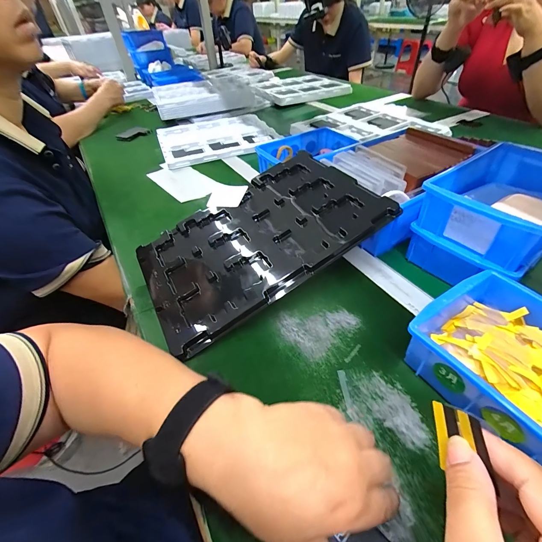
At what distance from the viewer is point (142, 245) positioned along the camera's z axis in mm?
457

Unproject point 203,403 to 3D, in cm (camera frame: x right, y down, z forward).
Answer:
(-4.4, 8.7, 18.7)

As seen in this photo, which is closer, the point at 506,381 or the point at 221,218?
the point at 506,381

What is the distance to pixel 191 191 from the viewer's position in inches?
27.71

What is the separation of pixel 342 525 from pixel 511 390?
188 millimetres

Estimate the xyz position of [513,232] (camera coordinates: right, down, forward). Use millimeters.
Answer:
(246, -39, 288)

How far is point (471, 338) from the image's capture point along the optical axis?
279 millimetres

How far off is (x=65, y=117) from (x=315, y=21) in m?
1.244

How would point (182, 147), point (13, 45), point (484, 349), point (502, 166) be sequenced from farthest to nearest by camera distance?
point (182, 147) > point (502, 166) > point (13, 45) > point (484, 349)

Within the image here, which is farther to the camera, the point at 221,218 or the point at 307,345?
the point at 221,218

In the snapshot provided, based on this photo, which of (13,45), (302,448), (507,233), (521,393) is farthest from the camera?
(13,45)

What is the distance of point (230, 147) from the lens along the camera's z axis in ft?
2.440

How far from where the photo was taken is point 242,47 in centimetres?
208.4

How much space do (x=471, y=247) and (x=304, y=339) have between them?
0.738ft

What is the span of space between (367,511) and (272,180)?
0.433 meters

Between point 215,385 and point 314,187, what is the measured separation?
338mm

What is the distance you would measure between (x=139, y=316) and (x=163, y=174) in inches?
17.61

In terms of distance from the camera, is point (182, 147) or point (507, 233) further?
point (182, 147)

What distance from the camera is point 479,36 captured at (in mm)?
816

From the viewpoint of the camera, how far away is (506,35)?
2.602 ft

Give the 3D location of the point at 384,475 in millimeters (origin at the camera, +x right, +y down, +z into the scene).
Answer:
(75, 135, 187)

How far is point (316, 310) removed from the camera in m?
0.359

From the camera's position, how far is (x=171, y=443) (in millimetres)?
175
